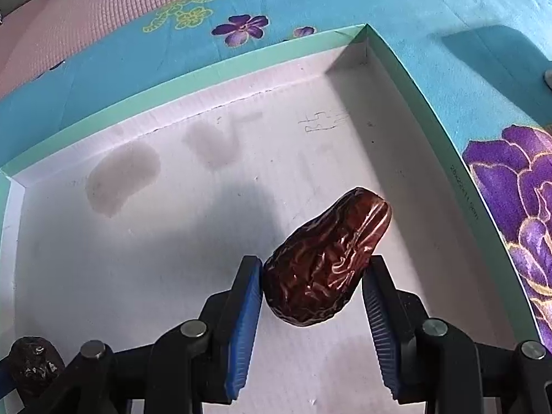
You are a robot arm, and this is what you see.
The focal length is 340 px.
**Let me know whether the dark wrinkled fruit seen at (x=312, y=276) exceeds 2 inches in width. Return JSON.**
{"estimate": false}

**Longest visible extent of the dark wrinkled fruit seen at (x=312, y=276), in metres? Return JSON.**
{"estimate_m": 0.053}

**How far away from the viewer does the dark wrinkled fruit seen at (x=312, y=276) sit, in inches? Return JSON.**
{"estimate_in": 4.1}

